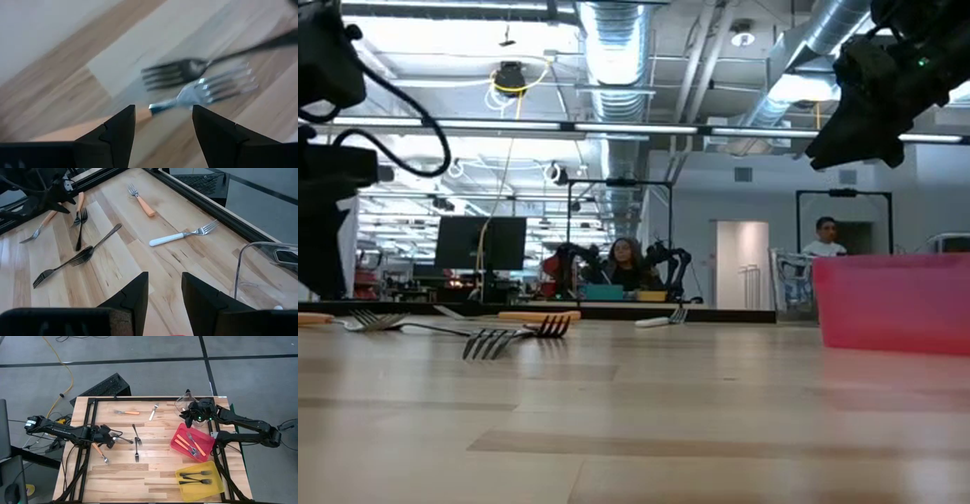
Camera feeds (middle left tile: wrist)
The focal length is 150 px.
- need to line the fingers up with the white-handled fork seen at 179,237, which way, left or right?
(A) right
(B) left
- A
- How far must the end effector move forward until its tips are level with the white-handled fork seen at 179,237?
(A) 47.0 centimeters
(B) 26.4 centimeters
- B
